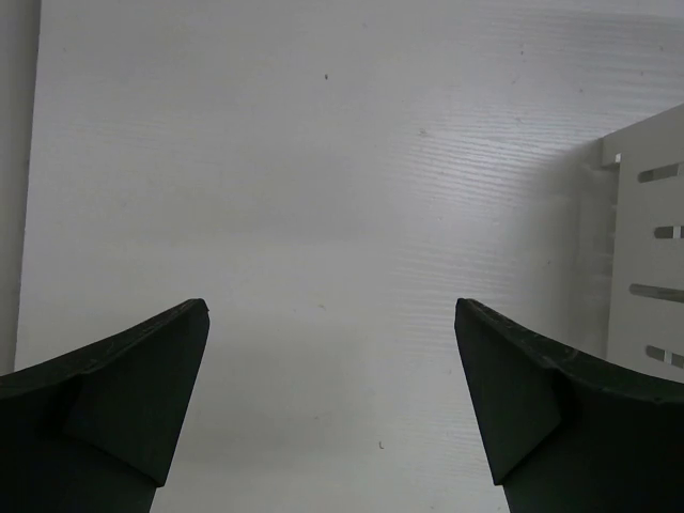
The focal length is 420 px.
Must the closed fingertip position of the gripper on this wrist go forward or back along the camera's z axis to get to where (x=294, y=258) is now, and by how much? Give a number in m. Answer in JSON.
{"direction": "forward", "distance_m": 0.116}

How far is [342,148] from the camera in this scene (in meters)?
0.263

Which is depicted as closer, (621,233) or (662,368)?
(662,368)

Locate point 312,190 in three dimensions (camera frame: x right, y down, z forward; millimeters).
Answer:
(-20, -45, 264)

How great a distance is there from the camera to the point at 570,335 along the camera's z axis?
0.877 feet

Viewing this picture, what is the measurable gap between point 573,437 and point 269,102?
0.246 m

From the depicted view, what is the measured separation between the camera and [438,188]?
10.40 inches

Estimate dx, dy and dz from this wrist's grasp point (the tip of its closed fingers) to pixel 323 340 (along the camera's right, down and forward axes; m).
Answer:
(-0.008, 0.033, 0.117)

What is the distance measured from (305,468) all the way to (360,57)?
0.870 feet

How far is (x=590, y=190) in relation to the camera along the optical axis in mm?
264

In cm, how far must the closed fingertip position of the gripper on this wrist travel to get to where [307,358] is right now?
12.7

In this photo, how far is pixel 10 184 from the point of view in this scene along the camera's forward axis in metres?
0.265

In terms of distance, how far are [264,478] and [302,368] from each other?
77mm

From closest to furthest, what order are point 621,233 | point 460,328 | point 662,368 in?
1. point 460,328
2. point 662,368
3. point 621,233

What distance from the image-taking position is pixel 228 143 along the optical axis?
26.3 cm

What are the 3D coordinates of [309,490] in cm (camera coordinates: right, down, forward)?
(-2.3, 14.8, 27.0)

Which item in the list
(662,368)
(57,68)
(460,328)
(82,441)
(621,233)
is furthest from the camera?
(57,68)

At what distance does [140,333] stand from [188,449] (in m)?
0.196

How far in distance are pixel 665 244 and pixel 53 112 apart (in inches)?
14.03

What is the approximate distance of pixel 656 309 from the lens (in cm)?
20.9

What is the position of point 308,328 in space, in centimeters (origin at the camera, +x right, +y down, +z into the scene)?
(-2.3, 4.2, 26.7)

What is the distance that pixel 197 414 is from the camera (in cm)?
26.8

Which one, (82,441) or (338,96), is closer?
(82,441)

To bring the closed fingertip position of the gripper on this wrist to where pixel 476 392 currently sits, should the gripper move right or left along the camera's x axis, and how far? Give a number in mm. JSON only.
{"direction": "right", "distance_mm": 46}

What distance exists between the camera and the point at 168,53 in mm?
261

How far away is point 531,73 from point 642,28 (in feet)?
0.247

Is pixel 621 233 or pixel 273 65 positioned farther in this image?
pixel 273 65
